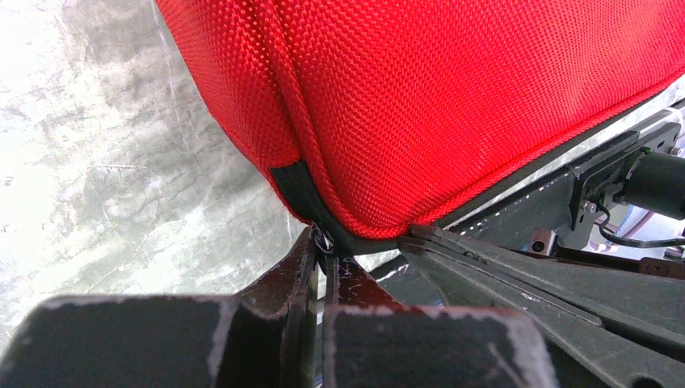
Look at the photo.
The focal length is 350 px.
[request] What's the distance from my viewpoint to point (249, 212)?
1. 13.0 in
2. 39.7 in
3. 7.5 in
4. 22.8 in
[reply] 3. 7.5 in
[request] For this image, determine the depth of point (668, 136).
1. 7.7 in
2. 16.3 in
[reply] 2. 16.3 in
[request] Range to point (430, 170)?
1. 4.6 in
2. 2.3 in
[reply] 1. 4.6 in
[request] Is point (157, 281) less than 4 in out from the lens?
1. Yes
2. No
[reply] 2. No
